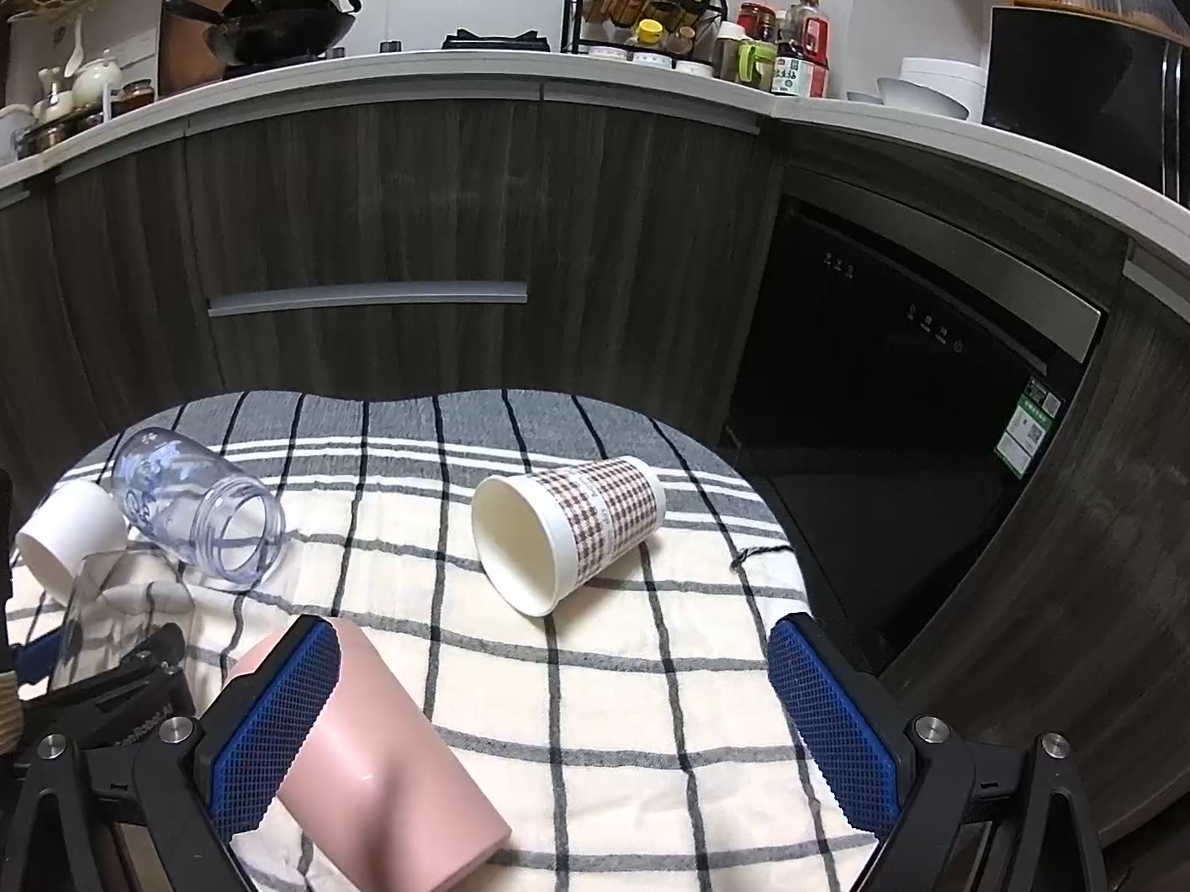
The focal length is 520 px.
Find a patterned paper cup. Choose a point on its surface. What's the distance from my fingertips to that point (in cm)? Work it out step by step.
Where the fingertips would meet: pixel (557, 613), depth ≈ 12.9 cm
Patterned paper cup: pixel (552, 528), depth ≈ 23.4 cm
Forward = object depth − fingertip depth = 23.4 − 12.9 = 10.5 cm
Right of the fingertips ≈ -0.1 cm
Down from the fingertips ≈ -1.0 cm
Distance = √(forward² + right² + down²) = √(10.5² + (-0.1)² + (-1.0)²) = 10.5 cm
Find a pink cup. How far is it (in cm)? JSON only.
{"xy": [374, 786], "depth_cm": 13.8}
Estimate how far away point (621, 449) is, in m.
0.394
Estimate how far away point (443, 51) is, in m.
0.549
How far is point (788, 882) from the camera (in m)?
0.155
